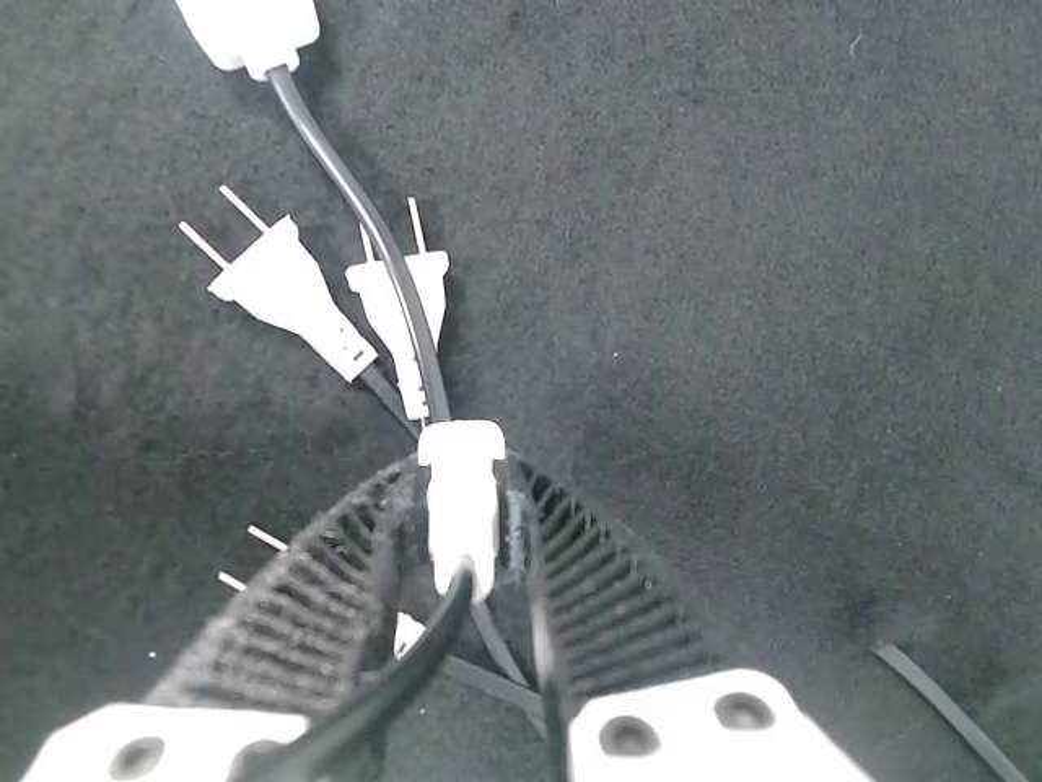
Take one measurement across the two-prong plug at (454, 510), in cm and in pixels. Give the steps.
True size ≈ 1.1 cm
Edge pixels: (429, 510), (497, 510)
Apparent size = 497 - 429 = 68 px
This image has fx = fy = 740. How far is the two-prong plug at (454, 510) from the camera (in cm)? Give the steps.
Depth = focal length * true size / apparent size = 740 * 1.1 / 68 = 12.0 cm
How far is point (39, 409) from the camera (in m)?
0.173
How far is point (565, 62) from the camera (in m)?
0.190
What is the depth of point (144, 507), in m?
0.175
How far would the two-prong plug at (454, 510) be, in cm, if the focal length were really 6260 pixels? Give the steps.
Depth = focal length * true size / apparent size = 6260 * 1.1 / 68 = 101.3 cm
